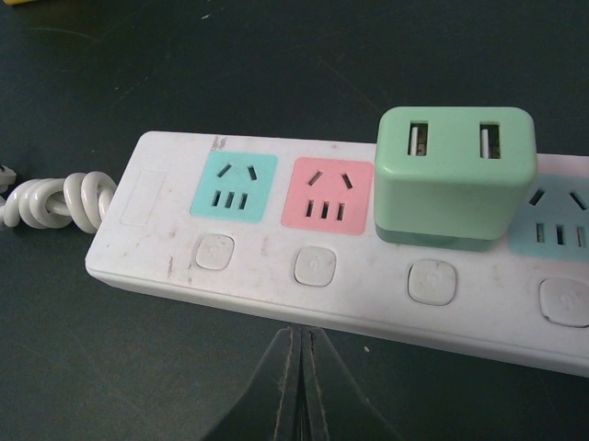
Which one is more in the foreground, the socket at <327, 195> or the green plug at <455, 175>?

The green plug sits closer.

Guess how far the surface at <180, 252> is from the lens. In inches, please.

Close to 5.8 inches.

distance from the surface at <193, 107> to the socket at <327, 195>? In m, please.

Best guess: 0.128 metres.

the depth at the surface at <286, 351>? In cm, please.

I'd estimate 7.7 centimetres.

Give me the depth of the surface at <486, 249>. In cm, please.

Roughly 12.3 centimetres.

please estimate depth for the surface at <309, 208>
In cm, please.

Maybe 14.8 centimetres.

